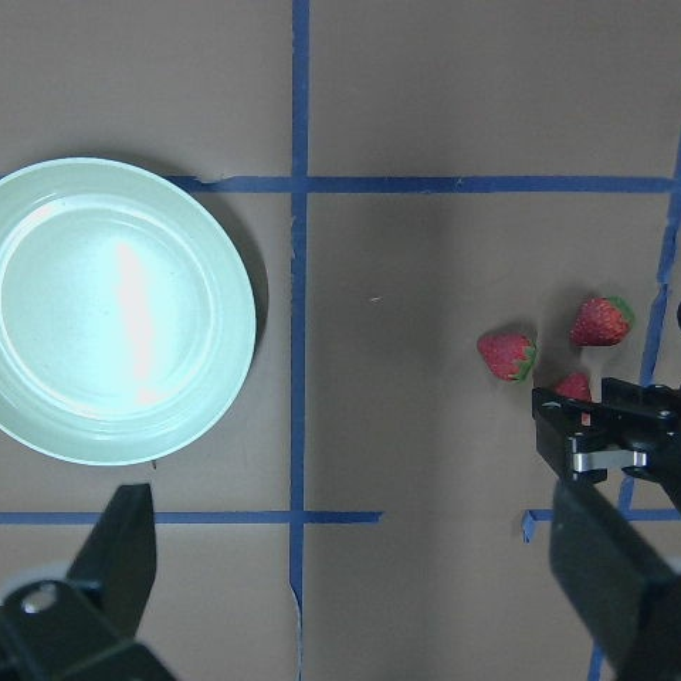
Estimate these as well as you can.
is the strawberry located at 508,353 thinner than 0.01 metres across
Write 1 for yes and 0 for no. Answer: 0
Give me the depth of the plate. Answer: Approximately 0.429 metres.
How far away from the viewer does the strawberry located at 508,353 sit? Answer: Approximately 0.421 metres.
